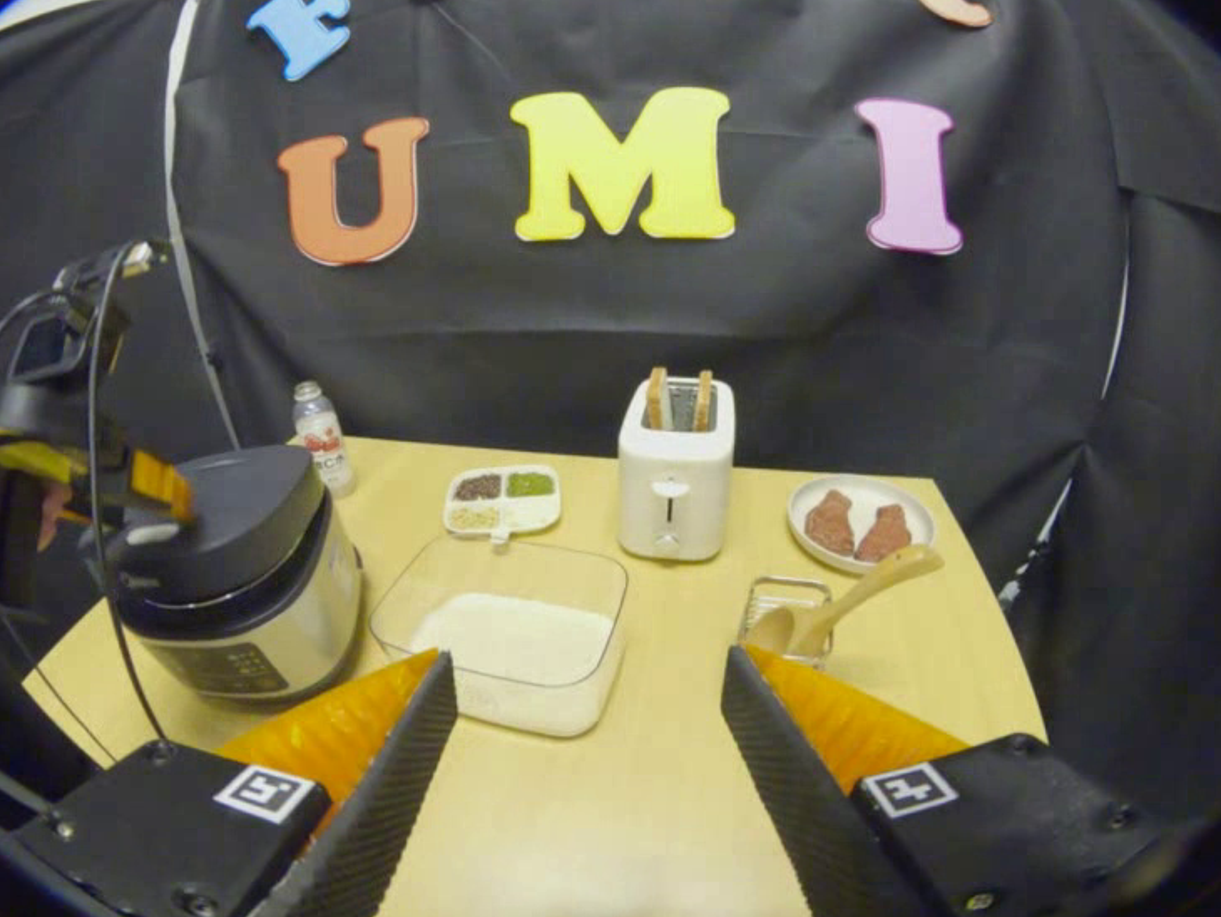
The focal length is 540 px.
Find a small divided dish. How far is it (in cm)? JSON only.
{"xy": [502, 499], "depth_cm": 73.0}
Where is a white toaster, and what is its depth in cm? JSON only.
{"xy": [676, 491], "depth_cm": 55.1}
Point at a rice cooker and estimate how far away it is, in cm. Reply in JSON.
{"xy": [238, 574], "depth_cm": 31.9}
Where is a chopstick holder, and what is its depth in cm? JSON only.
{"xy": [786, 616], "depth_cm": 40.4}
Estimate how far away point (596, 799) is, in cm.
33.6
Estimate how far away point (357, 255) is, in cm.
84.5
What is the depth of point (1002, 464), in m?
0.770
